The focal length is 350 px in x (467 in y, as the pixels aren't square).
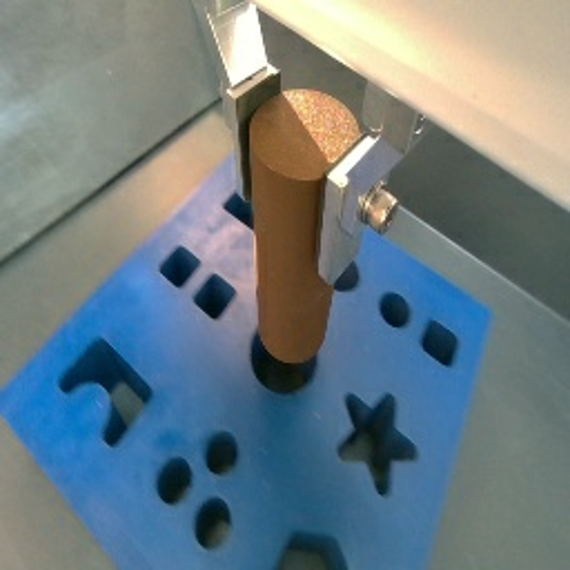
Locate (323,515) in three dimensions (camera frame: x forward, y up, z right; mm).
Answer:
(180, -90, 24)

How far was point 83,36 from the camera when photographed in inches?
13.43

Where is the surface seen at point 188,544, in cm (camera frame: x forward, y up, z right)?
(17.0, -9.6, -4.5)

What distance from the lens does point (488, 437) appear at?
25.7cm

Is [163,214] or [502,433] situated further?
[163,214]

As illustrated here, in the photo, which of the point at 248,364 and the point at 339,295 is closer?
the point at 248,364

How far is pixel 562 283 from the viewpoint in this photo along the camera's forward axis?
30.5 centimetres

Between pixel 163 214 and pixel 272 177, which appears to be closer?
pixel 272 177

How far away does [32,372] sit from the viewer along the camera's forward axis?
0.205 meters

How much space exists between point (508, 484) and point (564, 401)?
0.081 meters

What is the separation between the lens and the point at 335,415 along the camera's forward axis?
205 millimetres

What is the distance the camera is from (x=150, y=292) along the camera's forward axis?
236 millimetres

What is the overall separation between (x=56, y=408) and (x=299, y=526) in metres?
0.144

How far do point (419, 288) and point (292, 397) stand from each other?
0.115 m

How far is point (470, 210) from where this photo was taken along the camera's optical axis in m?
0.329

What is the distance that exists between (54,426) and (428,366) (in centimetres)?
22.5

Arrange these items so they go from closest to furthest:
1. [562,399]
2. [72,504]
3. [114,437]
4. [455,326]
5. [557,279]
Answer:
1. [72,504]
2. [114,437]
3. [455,326]
4. [562,399]
5. [557,279]

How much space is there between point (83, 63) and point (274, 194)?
12.83 inches

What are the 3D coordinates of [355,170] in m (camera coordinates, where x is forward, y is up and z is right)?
(0.106, 0.026, 0.023)

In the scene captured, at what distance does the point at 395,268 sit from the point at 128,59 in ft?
1.049

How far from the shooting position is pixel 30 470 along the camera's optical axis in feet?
0.743

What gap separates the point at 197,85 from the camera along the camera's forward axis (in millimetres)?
414

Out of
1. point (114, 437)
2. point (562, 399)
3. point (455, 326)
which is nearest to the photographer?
point (114, 437)
